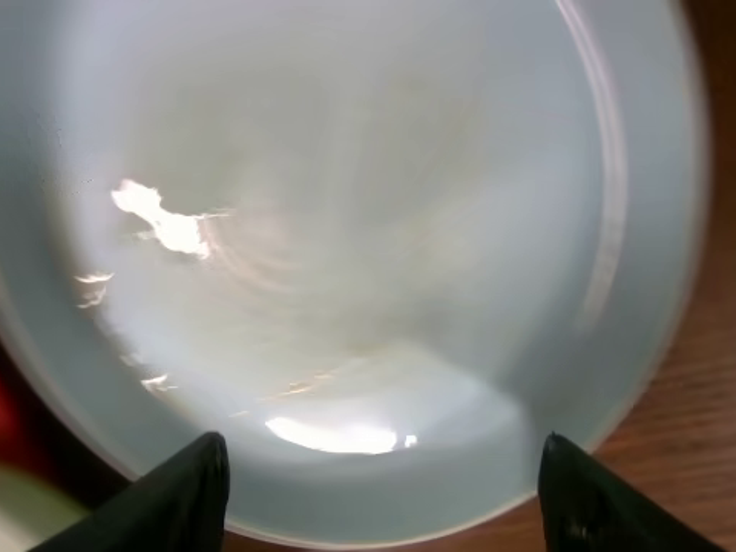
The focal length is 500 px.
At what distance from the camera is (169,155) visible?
0.139 metres

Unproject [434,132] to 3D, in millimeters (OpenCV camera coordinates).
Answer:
(17, -35, 122)

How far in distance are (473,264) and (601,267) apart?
0.031 m

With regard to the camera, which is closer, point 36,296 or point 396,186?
point 396,186

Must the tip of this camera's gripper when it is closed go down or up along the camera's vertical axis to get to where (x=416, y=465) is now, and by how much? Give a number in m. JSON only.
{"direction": "down", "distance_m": 0.019}

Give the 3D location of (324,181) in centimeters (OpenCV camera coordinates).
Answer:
(-1.1, -2.5, 13.2)

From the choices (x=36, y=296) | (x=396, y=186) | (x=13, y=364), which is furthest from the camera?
(x=13, y=364)

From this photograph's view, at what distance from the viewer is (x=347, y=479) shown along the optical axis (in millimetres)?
147

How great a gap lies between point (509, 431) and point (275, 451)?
0.238 feet

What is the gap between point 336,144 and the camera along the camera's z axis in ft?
0.422

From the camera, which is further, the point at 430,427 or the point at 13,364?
the point at 13,364

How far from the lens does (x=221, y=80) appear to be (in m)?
0.130

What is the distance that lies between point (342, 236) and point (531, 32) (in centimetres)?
6.7

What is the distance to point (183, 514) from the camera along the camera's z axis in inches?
2.97

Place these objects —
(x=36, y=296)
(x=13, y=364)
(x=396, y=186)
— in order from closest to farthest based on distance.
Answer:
1. (x=396, y=186)
2. (x=36, y=296)
3. (x=13, y=364)

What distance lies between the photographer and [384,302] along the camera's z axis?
0.450 feet

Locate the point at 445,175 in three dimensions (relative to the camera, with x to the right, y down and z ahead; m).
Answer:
(0.020, -0.025, 0.124)

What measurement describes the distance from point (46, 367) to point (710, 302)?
18.6cm

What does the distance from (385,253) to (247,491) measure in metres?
0.086

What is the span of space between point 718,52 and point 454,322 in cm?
8.8

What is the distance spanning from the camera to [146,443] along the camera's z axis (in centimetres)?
15.6

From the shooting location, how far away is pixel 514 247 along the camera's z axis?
12.5cm

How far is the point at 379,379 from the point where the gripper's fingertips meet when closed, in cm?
4.8

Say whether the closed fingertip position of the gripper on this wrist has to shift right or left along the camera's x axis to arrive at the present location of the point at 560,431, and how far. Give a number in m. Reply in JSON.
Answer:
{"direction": "right", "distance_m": 0.046}

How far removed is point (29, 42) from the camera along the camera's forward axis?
5.25 inches

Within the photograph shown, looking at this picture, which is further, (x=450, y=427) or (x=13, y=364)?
(x=13, y=364)

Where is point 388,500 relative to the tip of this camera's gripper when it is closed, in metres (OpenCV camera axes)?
(0.003, 0.029, 0.045)
